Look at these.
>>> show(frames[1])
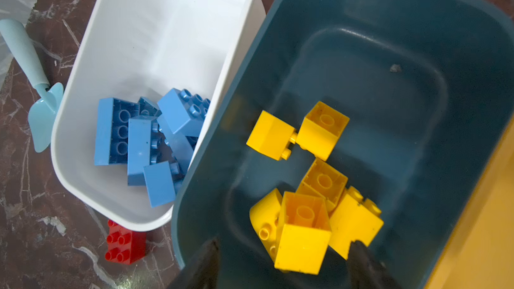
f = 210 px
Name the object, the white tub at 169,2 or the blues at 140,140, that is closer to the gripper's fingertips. blues
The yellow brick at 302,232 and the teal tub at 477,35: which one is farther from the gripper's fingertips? teal tub
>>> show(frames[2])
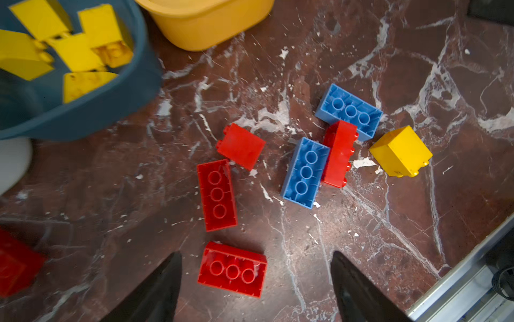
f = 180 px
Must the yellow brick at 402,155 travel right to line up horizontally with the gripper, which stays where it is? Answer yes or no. no
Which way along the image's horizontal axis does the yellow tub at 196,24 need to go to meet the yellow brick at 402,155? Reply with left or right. right
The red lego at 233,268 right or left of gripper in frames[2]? left
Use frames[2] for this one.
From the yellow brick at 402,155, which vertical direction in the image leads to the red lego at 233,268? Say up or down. down
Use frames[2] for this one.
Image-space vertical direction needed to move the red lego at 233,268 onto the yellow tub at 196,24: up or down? up
